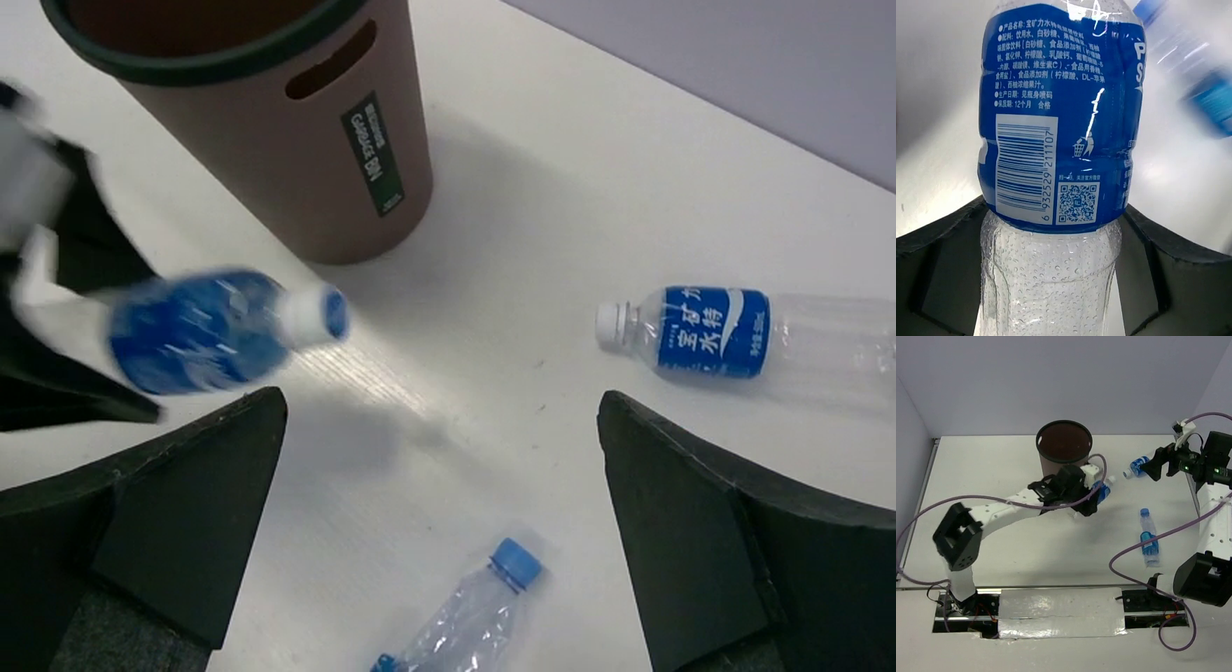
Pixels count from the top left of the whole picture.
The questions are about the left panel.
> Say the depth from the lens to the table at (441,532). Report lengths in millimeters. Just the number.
405
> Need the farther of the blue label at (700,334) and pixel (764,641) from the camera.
blue label at (700,334)
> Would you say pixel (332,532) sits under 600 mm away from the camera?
Yes.
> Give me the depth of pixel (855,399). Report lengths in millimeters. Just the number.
404
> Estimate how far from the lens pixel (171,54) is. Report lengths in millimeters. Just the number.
364
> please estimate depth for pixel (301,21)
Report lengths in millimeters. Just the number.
253
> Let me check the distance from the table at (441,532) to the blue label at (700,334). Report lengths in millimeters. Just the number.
233
